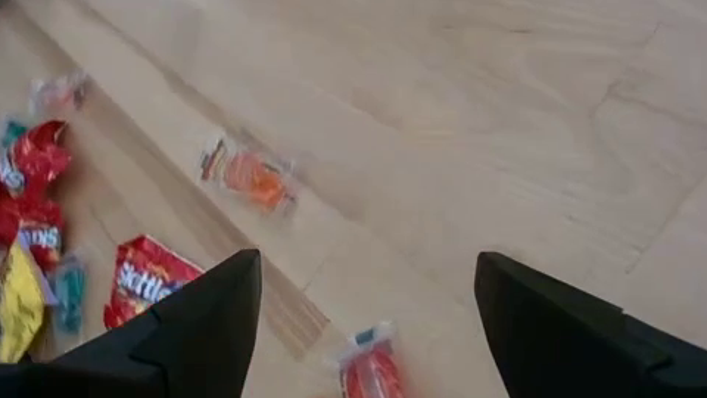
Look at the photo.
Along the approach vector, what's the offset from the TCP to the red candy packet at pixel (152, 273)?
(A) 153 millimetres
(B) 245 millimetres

A

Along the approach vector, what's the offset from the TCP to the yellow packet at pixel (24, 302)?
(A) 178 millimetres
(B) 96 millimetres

A

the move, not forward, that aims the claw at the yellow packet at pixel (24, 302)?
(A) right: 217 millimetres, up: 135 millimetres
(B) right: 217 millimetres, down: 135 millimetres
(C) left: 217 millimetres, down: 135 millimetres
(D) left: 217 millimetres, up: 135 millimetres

C

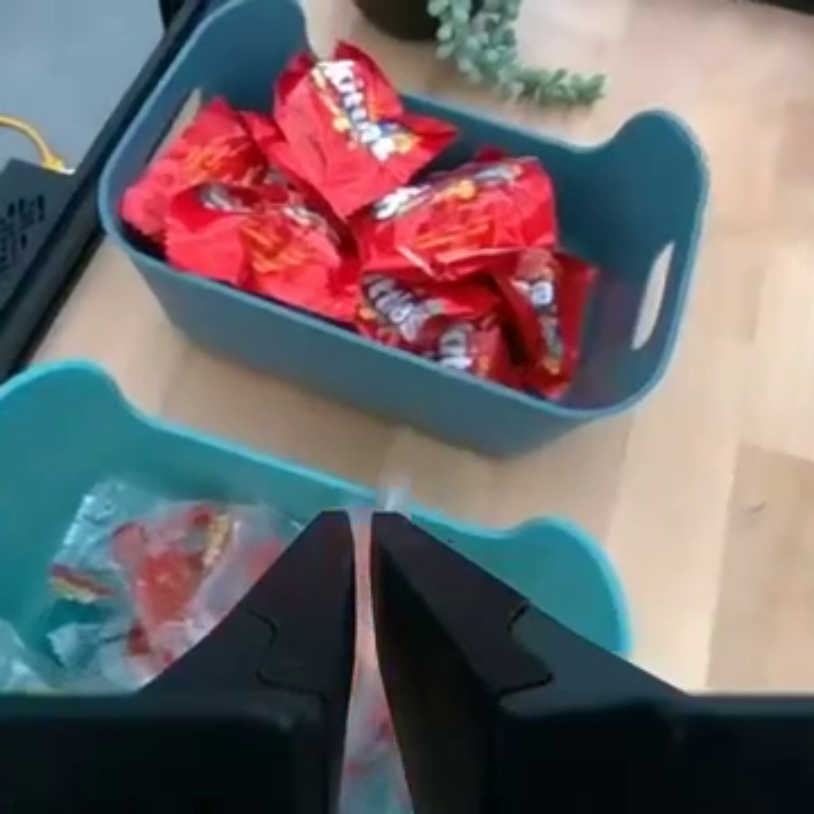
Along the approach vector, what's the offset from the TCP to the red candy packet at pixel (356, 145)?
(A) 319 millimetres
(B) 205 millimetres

B

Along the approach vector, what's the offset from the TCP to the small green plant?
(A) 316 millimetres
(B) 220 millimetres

A

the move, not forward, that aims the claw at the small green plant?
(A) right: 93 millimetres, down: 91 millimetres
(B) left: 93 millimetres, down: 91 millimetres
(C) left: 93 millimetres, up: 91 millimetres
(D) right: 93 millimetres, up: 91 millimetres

D

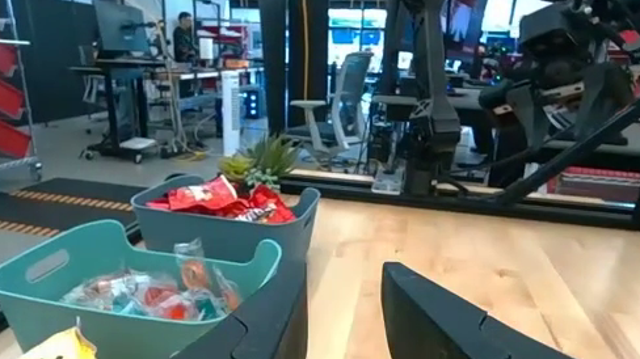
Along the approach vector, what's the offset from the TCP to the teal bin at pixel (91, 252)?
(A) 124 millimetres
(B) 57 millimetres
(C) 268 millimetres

C

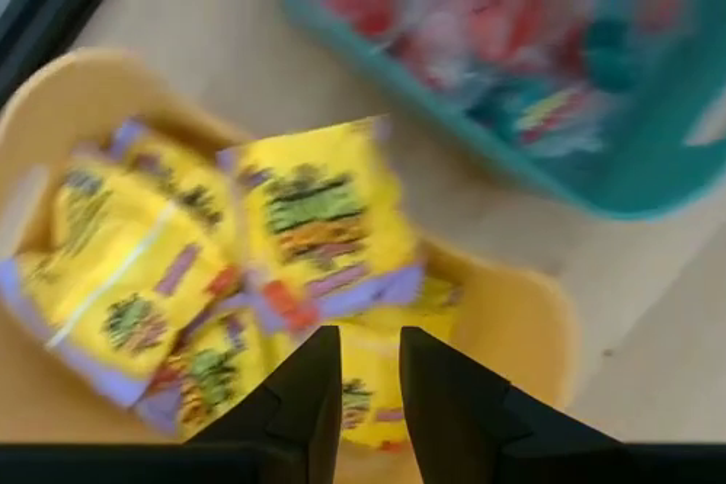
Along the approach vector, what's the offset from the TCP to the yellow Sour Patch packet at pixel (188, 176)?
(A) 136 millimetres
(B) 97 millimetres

B

